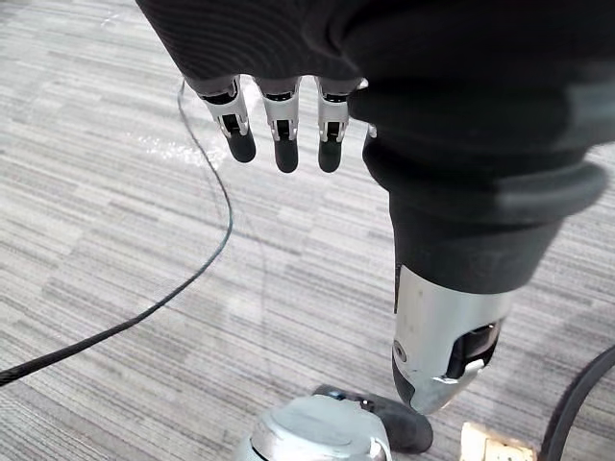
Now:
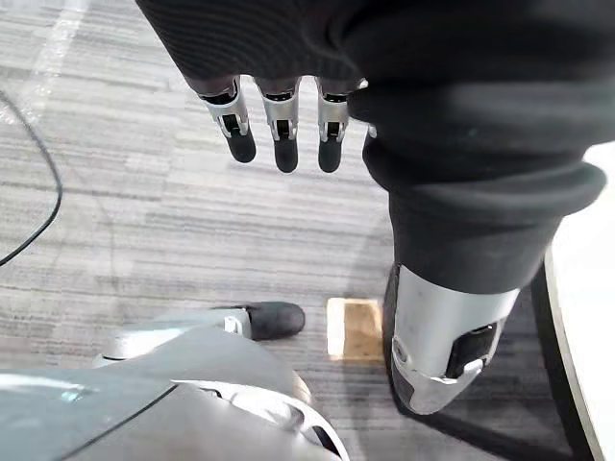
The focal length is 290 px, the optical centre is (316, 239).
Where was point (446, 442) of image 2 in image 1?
out of view
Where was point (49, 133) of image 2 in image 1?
[226, 179]
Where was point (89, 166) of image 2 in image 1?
[249, 212]
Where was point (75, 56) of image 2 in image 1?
[258, 117]
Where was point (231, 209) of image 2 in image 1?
[364, 279]
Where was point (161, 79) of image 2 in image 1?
hidden
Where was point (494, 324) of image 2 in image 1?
on the gripper
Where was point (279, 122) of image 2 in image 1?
on the gripper
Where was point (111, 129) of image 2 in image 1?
[273, 182]
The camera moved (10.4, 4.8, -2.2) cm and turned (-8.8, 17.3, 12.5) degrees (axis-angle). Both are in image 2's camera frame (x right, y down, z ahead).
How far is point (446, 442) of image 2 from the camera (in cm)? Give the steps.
Same point in image 1: out of view, so can't triangulate
Estimated depth ≈ 51.7 cm
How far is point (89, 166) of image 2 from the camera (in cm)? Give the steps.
Same point in image 1: (249, 212)
Lens distortion: small
Corrected for the turn = (249, 212) rotated by (8.8, -17.3, -12.5) degrees = (133, 188)
Parallax in x = 133 - 89 = 44 px
Pixels from centre = 133 - 316 = -183 px
Depth = (focal length · move right - pixels from centre · move ahead) / parallax = (290 · 10.4 - (-183) · (-2.2)) / 44 = (3016 - 402.6) / 44 = 2613.4 / 44 = 59.4 cm
